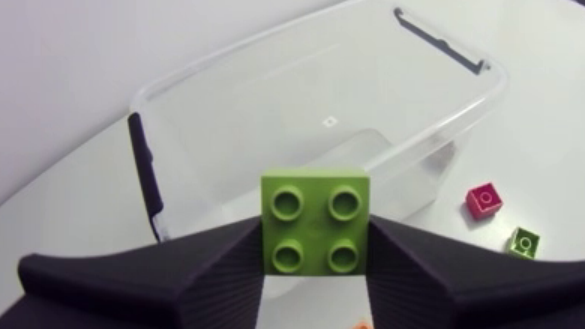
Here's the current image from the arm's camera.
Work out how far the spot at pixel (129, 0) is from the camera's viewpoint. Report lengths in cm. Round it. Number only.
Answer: 44
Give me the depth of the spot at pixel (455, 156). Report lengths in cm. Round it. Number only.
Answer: 30
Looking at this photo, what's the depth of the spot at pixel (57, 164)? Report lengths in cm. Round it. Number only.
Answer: 51
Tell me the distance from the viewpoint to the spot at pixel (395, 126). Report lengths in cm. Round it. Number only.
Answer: 44
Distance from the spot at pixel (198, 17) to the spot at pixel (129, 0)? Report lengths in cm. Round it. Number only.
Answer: 13
